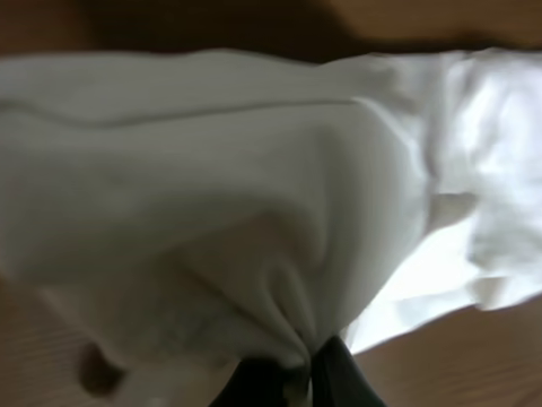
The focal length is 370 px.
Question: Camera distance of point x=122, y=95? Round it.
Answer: 20 cm, roughly.

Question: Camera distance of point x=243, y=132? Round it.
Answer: 20 cm, roughly.

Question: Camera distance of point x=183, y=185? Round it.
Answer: 20 cm, roughly.

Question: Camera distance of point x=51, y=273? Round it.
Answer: 19 cm, roughly.

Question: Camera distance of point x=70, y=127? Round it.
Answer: 19 cm, roughly.

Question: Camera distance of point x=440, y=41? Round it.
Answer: 23 cm, roughly.

